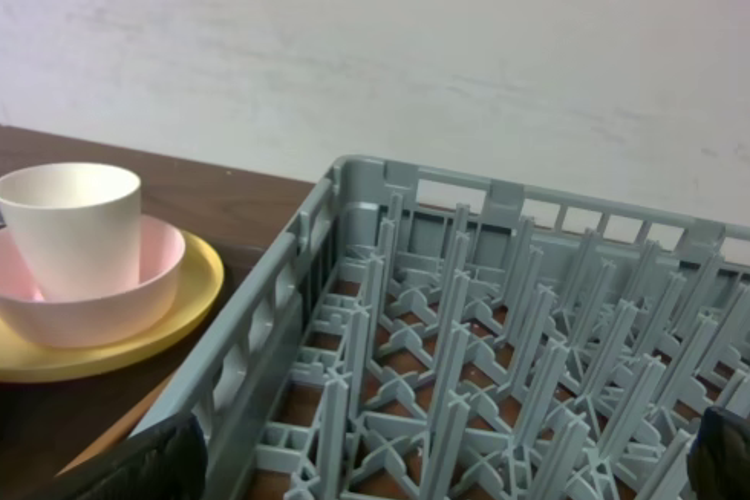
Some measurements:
If a conveyor moved the cup @ (88, 213) sideways until it reached the gripper, would it carry the cup @ (88, 213) right or left in the camera image?
=> Right.
In the unaltered camera image, is the cup @ (88, 213) to the right or left of the gripper?
=> Left.
